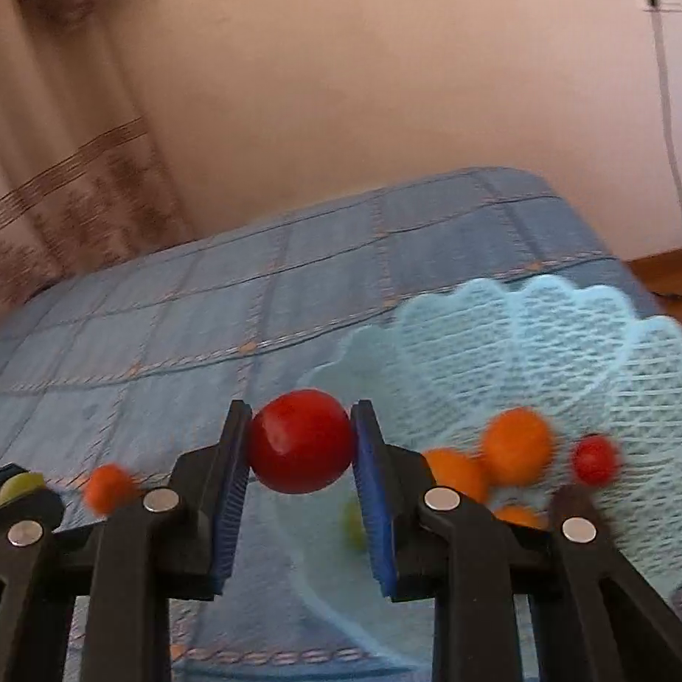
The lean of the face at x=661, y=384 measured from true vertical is 35 degrees.
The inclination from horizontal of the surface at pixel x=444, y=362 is 47 degrees.
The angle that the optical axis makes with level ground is 39 degrees.
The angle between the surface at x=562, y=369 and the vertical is 48 degrees.
